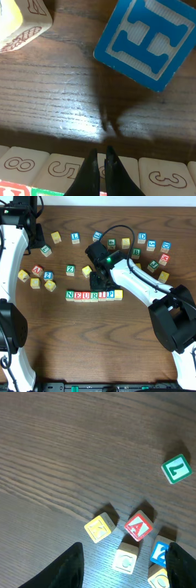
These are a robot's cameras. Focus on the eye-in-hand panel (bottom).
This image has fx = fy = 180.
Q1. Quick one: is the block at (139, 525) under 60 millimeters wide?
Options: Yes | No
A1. Yes

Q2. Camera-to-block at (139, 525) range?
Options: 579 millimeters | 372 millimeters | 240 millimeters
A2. 240 millimeters

